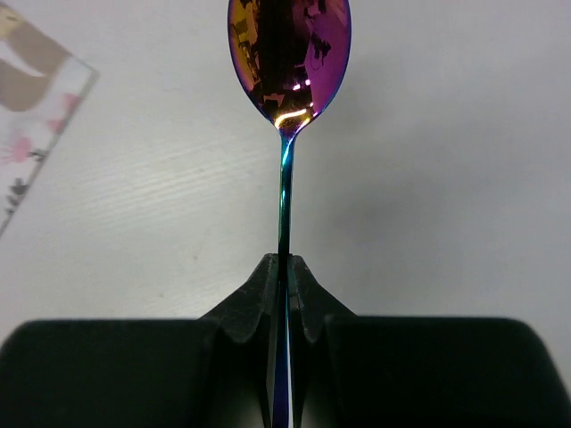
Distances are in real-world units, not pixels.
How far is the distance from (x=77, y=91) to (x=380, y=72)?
0.19 metres

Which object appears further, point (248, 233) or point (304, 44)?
point (248, 233)

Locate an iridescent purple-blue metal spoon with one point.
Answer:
(284, 160)

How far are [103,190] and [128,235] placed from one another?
1.32 inches

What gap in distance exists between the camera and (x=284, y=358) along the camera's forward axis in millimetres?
114

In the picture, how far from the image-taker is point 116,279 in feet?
0.77

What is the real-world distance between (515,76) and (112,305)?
0.990ft

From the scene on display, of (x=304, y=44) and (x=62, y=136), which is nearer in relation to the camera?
(x=304, y=44)

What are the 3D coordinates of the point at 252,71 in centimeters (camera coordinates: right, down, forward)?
(-1.0, -4.5, 11.3)

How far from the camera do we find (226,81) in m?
0.22

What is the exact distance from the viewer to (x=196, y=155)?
0.22 m

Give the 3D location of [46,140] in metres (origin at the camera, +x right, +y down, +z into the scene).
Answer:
(-0.150, -0.046, 0.222)

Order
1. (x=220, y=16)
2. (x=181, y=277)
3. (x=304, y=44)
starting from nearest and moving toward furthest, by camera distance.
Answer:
(x=304, y=44) → (x=220, y=16) → (x=181, y=277)

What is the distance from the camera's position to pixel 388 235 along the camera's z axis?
23.2cm

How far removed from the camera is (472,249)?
23.3cm

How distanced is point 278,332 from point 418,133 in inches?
6.65

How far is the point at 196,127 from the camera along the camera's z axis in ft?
0.73

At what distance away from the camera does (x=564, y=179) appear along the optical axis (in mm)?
227
